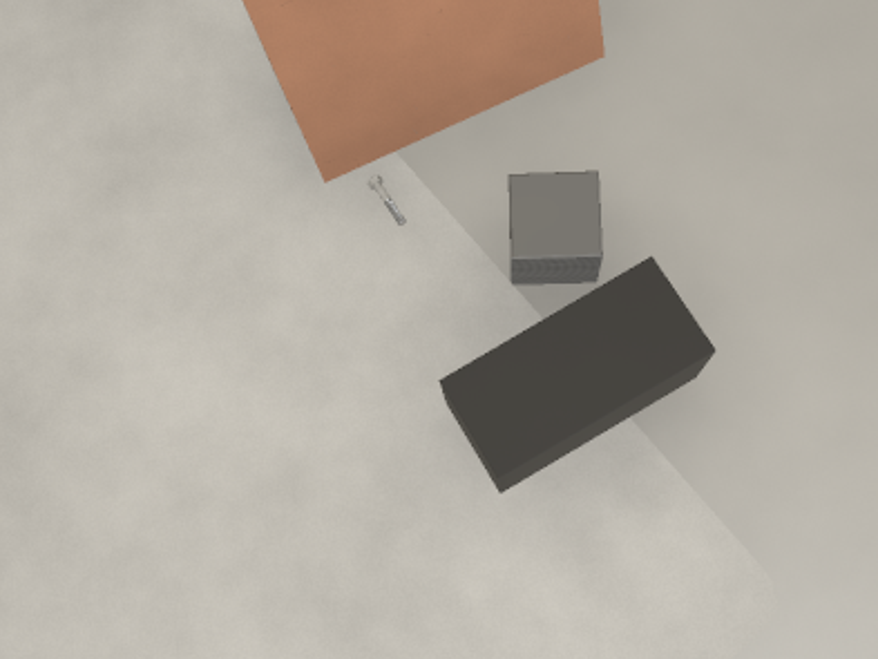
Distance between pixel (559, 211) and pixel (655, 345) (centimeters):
5.5
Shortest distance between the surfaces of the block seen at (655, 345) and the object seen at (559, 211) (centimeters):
1.0
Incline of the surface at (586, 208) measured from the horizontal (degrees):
1
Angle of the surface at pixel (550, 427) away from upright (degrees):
90
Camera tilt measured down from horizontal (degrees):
75
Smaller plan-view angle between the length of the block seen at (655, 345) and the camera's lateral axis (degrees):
30
